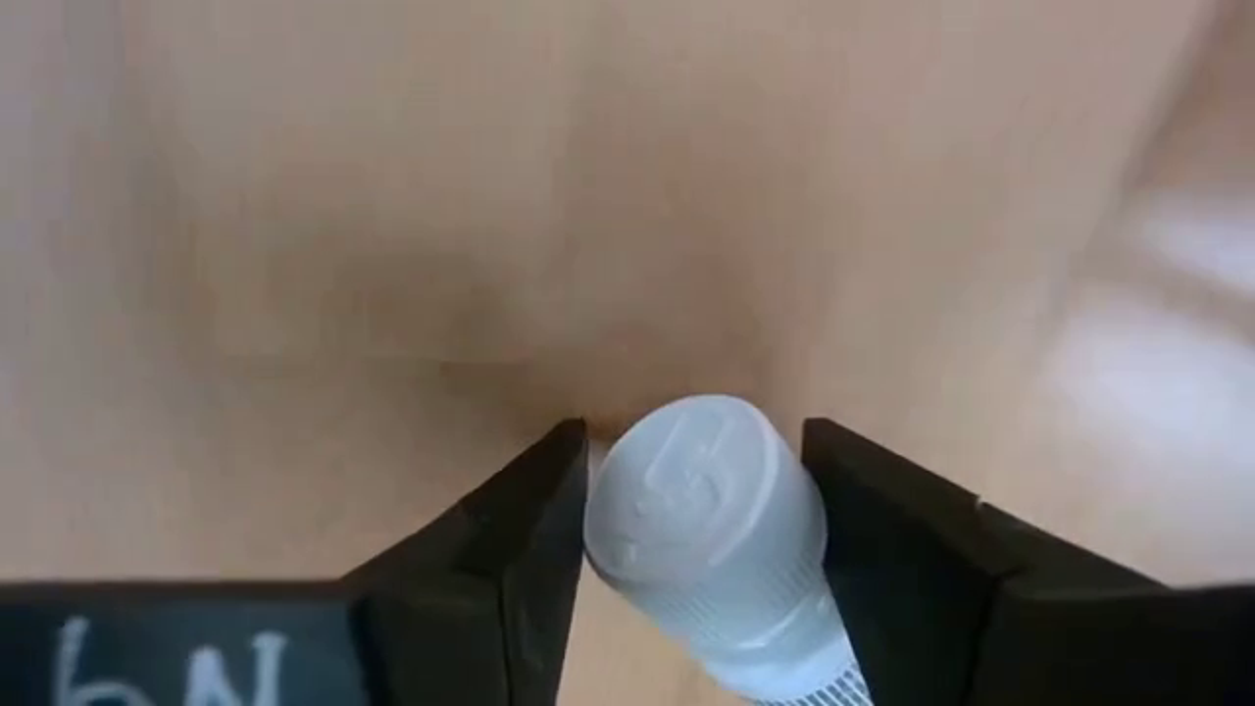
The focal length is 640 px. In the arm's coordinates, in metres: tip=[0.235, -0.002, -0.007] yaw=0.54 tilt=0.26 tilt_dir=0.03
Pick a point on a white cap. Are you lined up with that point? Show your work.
White cap: at (702, 520)
Going straight down, the gripper lands at: (684, 461)
Offset right in the image ≈ -0.005 m (as if seen from straight overhead; perspective puts the point's pixel right of the landing spot)
Offset up in the image ≈ 0.009 m (as if seen from straight overhead; perspective puts the point's pixel below the landing spot)
Image right, in the arm's axes = (cos(yaw), sin(yaw)) = (cos(0.54), sin(0.54)) = (0.858, 0.514)
Image up, in the arm's axes = (-sin(yaw), cos(yaw)) = (-0.514, 0.858)
Move = offset right × image right + offset up × image up = -0.005 × (0.858, 0.514) + 0.009 × (-0.514, 0.858) = (-0.009, 0.005) m
Goal = tip + move = (0.235, -0.002) + (-0.009, 0.005) = (0.226, 0.003) m
Distance to move = √((-0.009)² + 0.005²) = 0.010 m
Lined up (within 0.02 m)? 0.010 < 0.02, so yes
